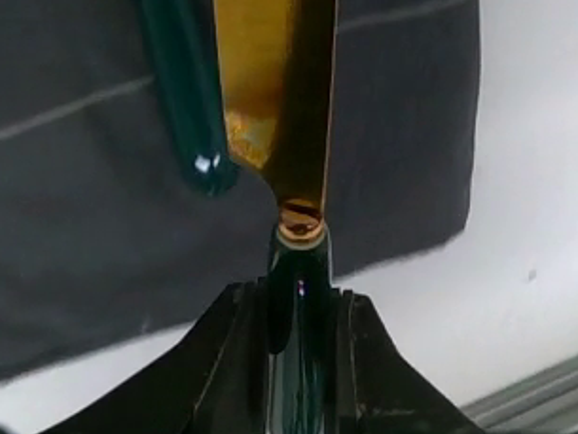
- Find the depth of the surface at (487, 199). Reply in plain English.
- The distance between the lens and the surface at (487, 199) is 26 cm.
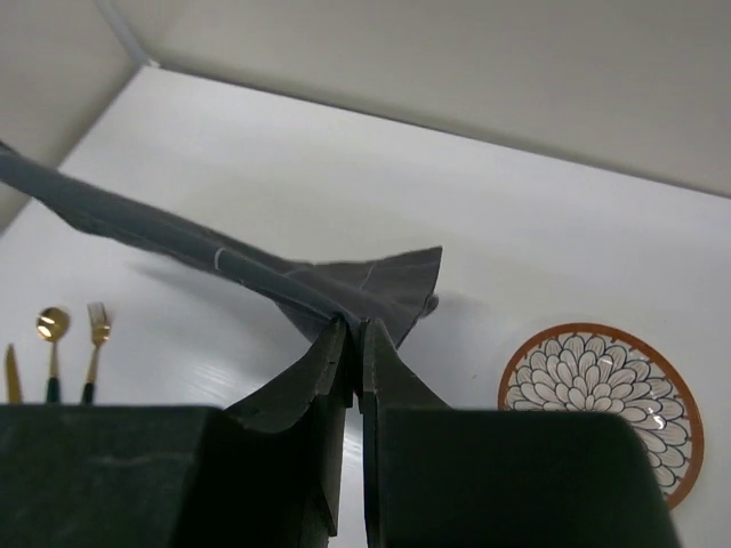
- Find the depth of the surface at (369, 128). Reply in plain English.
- The distance between the lens and the surface at (369, 128) is 72 cm.
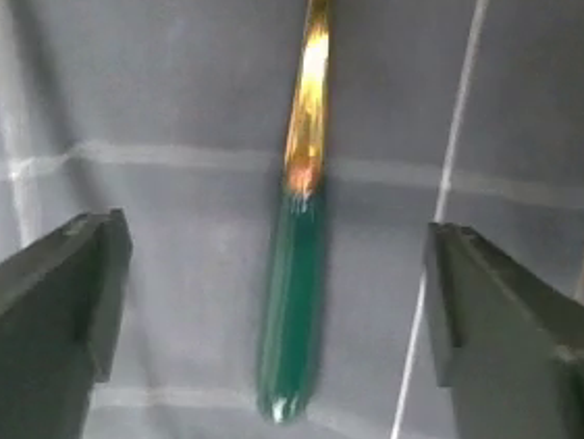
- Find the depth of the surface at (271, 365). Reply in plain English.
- The distance between the lens and the surface at (271, 365) is 22 cm.
